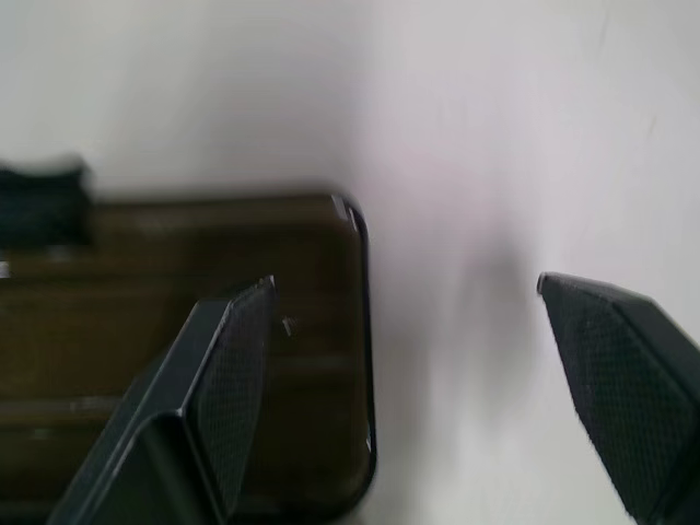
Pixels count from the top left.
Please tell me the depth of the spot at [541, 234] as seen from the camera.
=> 12.7 cm
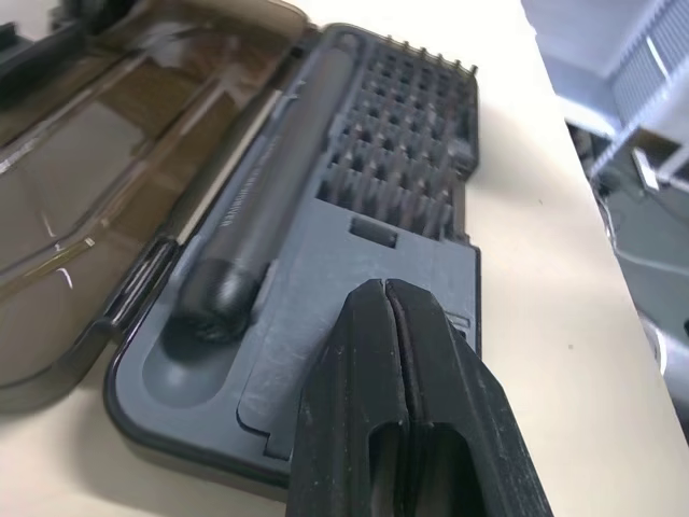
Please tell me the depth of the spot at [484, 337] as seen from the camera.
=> 13.2 cm
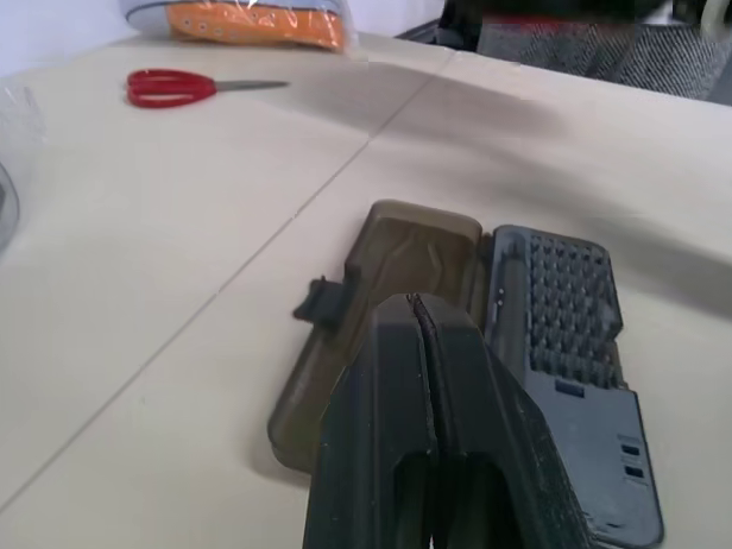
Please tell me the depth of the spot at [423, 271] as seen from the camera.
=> 29.6 cm
